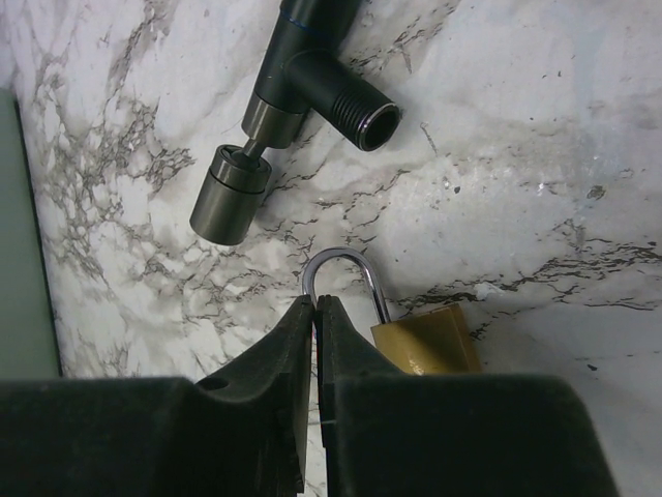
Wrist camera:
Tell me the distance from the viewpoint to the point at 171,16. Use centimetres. About 24.4 centimetres
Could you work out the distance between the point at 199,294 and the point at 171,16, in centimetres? About 17.3 centimetres
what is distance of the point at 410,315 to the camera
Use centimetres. About 15.9 centimetres
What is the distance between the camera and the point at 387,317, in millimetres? About 162 millimetres
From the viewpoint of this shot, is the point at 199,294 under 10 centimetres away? No
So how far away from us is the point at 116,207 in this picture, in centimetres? About 34.0 centimetres
